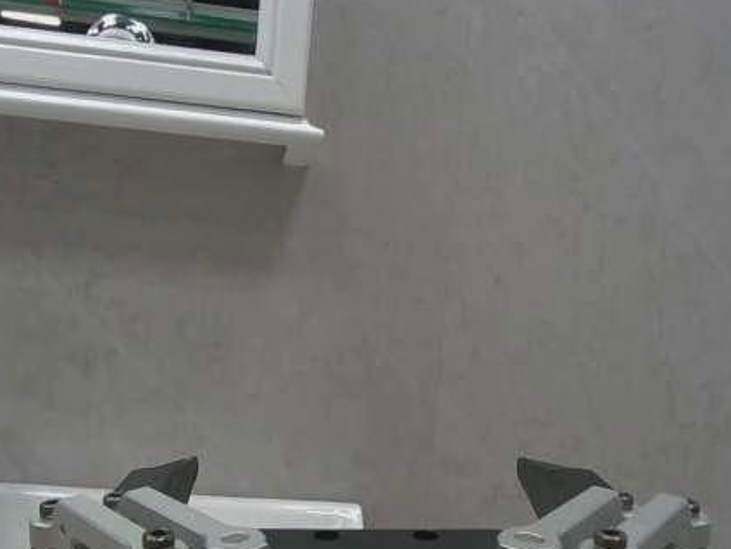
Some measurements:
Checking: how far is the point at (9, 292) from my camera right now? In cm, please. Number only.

67.7

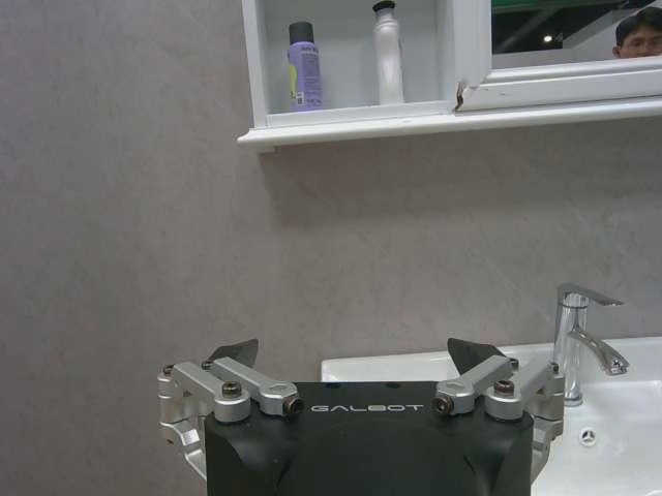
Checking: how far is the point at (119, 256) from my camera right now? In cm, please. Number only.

70.6

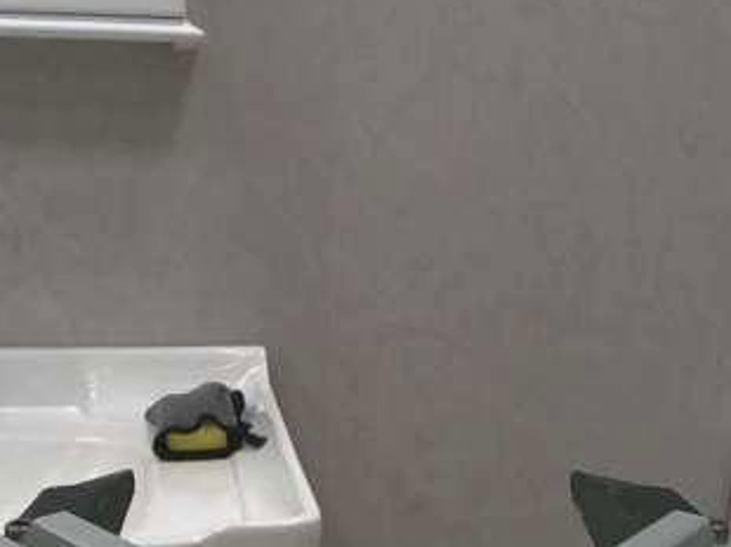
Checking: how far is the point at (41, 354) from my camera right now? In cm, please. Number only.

108.4

